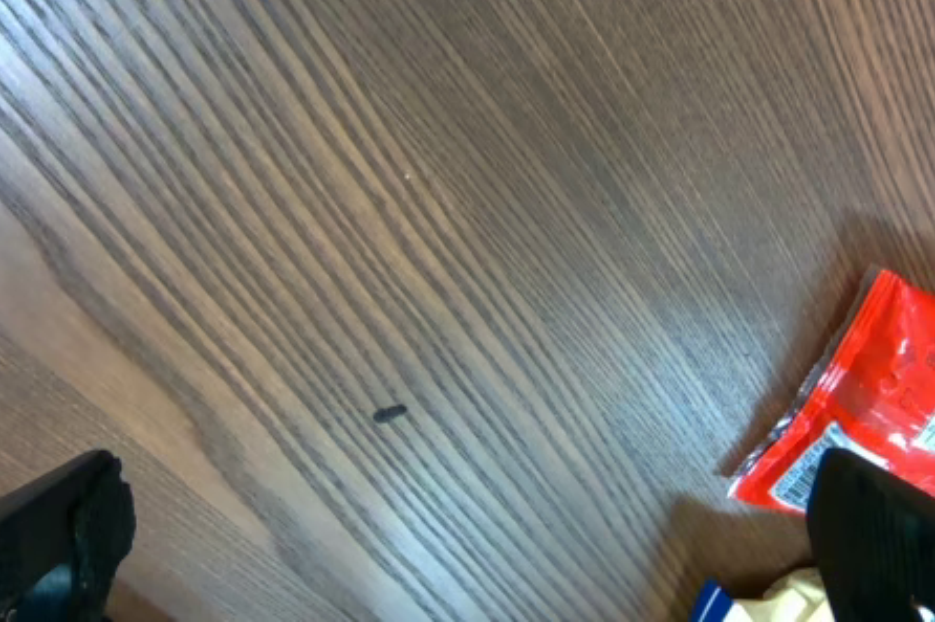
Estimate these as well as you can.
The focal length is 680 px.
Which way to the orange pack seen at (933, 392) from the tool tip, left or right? That's right.
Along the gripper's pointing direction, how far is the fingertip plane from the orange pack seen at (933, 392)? Something like 12.1cm.
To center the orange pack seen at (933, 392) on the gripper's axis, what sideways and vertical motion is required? The gripper should go 16.4cm right and 7.9cm down.
